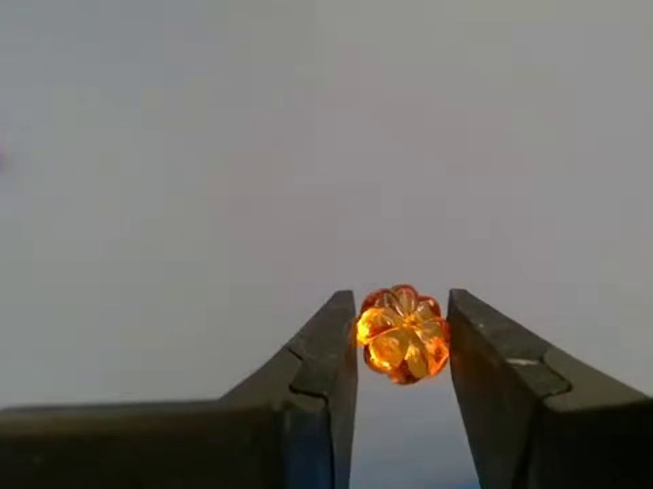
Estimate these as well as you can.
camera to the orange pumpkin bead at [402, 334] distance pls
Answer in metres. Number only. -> 0.094
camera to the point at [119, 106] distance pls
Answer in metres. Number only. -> 0.224
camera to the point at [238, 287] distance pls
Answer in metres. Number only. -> 0.208
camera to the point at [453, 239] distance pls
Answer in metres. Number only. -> 0.219
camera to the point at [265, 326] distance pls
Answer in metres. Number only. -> 0.205
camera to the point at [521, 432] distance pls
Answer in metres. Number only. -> 0.063
